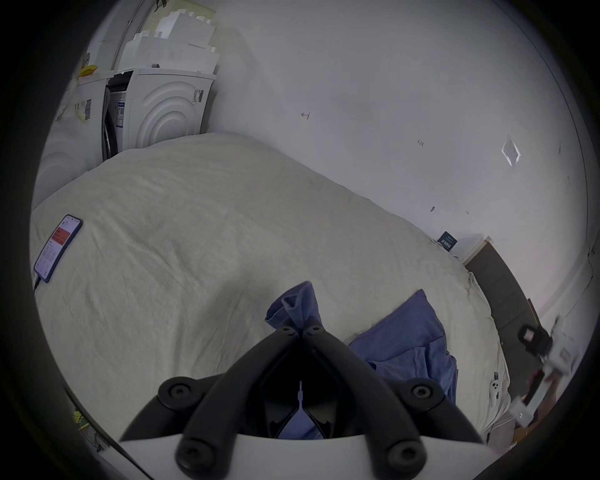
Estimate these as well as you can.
Straight-line distance, point (415, 321) to point (242, 114)?
Options: 2.552 m | 0.336 m | 1.298 m | 0.661 m
Answer: 1.298 m
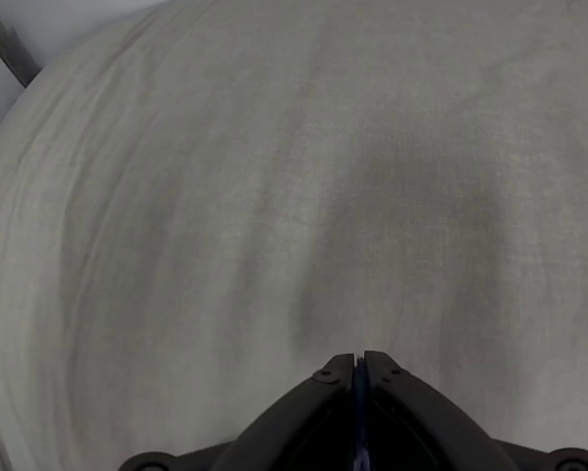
Straight-line distance, point (116, 223) to point (235, 33)?
Options: 0.123 m | 0.244 m
Answer: 0.244 m
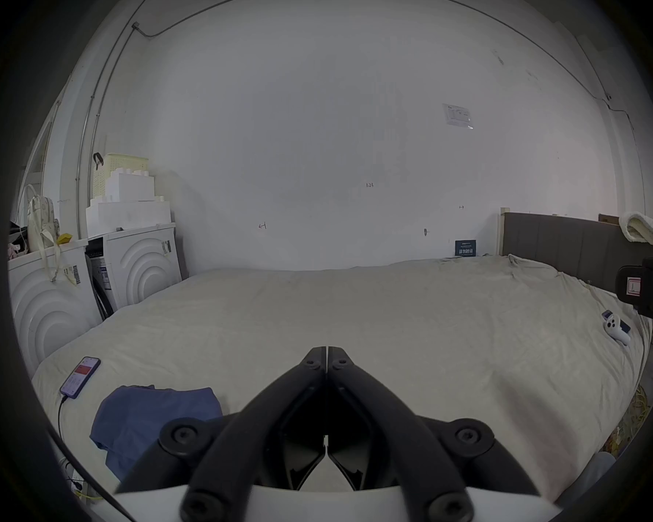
Straight-line distance, point (468, 172) to point (322, 196)?
Options: 2.068 m | 4.392 m | 0.458 m | 0.974 m
Answer: 0.974 m
